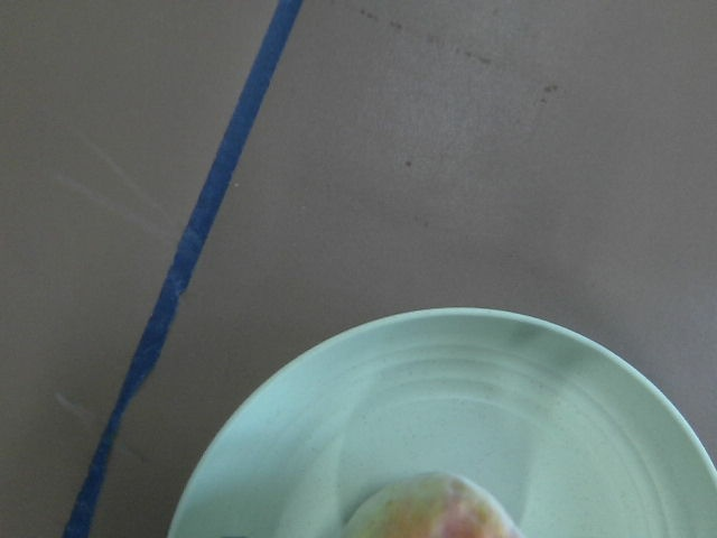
The scene depth at pixel (569, 313) is twenty-four centimetres.
The estimated depth of pixel (207, 58) from the camera is twenty-three centimetres.
In this image, the depth of pixel (369, 421) is roughly twenty-two centimetres.
Pixel (122, 252) is at a depth of twenty-three centimetres.
The estimated depth of pixel (59, 332) from the camera is twenty-two centimetres.
Straight-line distance, pixel (352, 281) to pixel (569, 313): ten centimetres.
